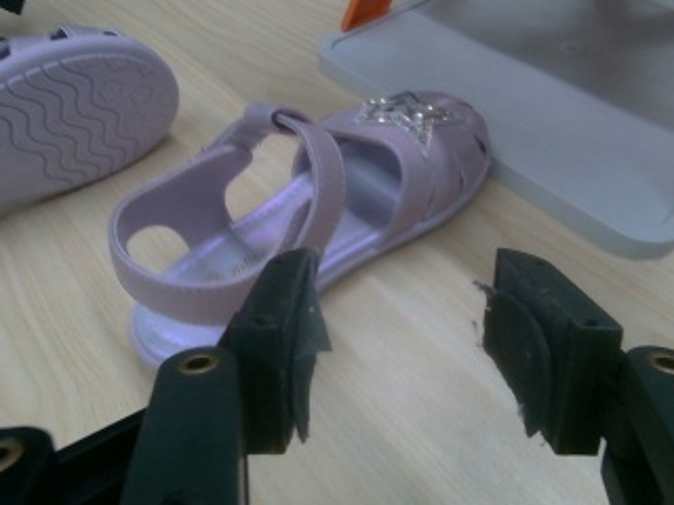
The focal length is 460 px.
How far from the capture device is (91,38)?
0.198 metres

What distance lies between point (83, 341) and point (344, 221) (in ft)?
0.378

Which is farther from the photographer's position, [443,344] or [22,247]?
[22,247]

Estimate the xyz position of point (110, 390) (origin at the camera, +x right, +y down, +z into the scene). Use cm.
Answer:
(-8.3, 5.1, 17.3)

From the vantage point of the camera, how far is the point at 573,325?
6.9 cm

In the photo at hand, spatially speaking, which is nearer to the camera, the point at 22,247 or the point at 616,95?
the point at 22,247

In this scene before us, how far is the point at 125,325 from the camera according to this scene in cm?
19.0

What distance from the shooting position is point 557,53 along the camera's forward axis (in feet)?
0.936

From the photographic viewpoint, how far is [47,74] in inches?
7.51

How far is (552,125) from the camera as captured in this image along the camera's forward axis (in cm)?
24.2

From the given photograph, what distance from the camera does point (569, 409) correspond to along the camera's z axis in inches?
2.79

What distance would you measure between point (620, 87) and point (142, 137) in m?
0.271

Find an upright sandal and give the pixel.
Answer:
(304,211)

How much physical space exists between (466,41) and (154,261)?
0.239 metres

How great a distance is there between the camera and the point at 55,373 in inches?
7.04

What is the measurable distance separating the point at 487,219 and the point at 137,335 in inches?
6.24

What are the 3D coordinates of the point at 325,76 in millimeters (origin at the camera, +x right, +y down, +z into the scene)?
(-7, -113, 295)

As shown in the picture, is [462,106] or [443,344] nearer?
[443,344]
